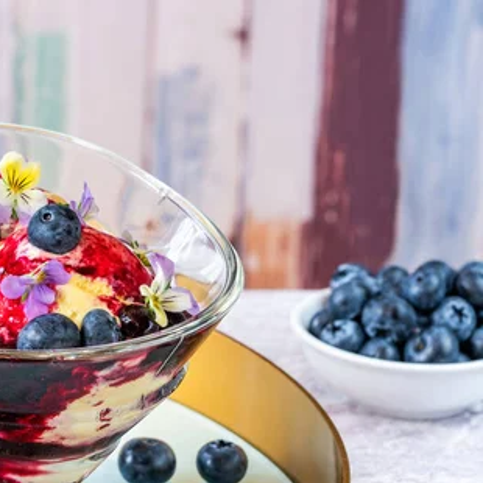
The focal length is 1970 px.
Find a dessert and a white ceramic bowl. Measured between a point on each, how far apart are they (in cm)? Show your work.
Dessert: pixel (8, 265), depth ≈ 45.6 cm
White ceramic bowl: pixel (390, 376), depth ≈ 57.2 cm
Difference in the image plane ≈ 11.4 cm
Depth difference = 57.2 - 45.6 = 11.6 cm
Straight-line distance = sqrt(difference in the image plane^2 + depth difference^2) = sqrt(11.4^2 + 11.6^2) = 16.3 cm
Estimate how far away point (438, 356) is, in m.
0.582
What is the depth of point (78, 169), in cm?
52.4
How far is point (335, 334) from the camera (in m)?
0.598
